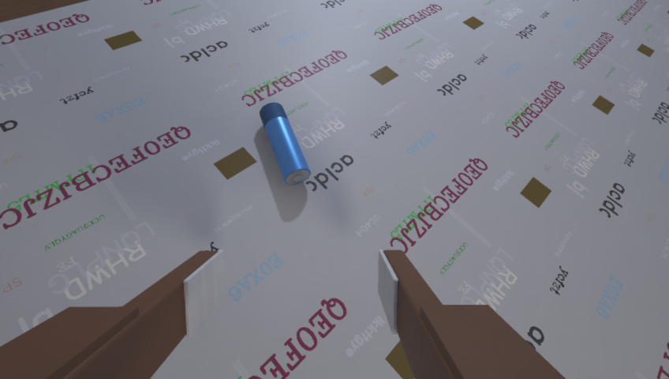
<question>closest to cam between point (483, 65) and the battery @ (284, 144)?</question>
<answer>the battery @ (284, 144)</answer>
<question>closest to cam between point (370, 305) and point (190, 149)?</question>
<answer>point (370, 305)</answer>
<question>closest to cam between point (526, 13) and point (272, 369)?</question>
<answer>point (272, 369)</answer>
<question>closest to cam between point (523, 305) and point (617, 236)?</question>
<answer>point (523, 305)</answer>
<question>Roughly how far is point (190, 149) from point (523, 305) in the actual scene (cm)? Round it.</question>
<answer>27 centimetres</answer>
